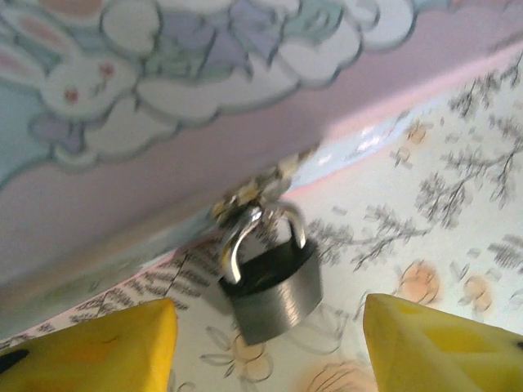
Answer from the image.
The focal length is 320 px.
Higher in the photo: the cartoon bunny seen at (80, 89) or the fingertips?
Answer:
The cartoon bunny seen at (80, 89) is higher in the photo.
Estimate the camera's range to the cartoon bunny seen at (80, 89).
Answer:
I'd say 4.8 centimeters.
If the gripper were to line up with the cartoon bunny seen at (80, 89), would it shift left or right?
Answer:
Left for the cartoon bunny seen at (80, 89).
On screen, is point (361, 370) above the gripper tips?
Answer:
No.
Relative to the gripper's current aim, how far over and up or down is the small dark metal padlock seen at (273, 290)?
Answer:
Just 0.1 centimeters right and 0.8 centimeters up.
